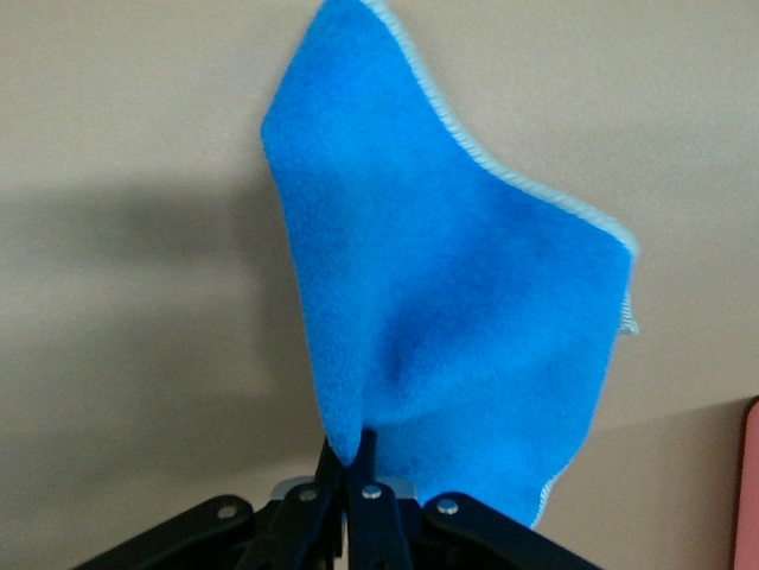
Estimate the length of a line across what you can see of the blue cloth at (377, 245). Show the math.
True size ≈ 18.4 cm
Opposite edges: (263, 139), (584, 439)
Size in the image = √((584 − 263)² + (439 − 139)²) = 439 px
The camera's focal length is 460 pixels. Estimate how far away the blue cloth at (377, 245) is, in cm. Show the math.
Distance = focal length × true size ÷ size in the image = 460 × 18.4 ÷ 439 = 19.3 cm
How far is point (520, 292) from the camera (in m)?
0.186
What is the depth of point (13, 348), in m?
0.171
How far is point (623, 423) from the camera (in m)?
0.224
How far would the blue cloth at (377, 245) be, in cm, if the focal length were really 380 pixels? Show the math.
Distance = focal length × true size ÷ size in the image = 380 × 18.4 ÷ 439 = 15.9 cm
